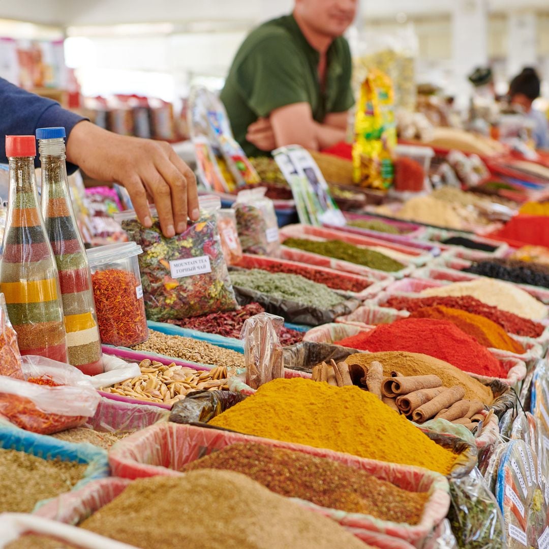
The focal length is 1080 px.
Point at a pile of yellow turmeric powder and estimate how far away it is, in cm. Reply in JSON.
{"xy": [335, 422], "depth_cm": 120.1}
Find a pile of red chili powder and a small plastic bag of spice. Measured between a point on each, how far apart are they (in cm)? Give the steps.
Pile of red chili powder: at (429, 344), depth ≈ 151.1 cm
Small plastic bag of spice: at (183, 266), depth ≈ 157.4 cm
Gap across the image ≈ 36.8 cm
Depth gap = 157.4 − 151.1 = 6.3 cm
Distance = √(gap across the image² + depth gap²) = √(36.8² + 6.3²) = 37.3 cm
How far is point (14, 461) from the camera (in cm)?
111.4
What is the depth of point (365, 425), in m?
1.187
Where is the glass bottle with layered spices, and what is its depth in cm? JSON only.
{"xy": [69, 254], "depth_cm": 131.1}
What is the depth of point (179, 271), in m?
1.571
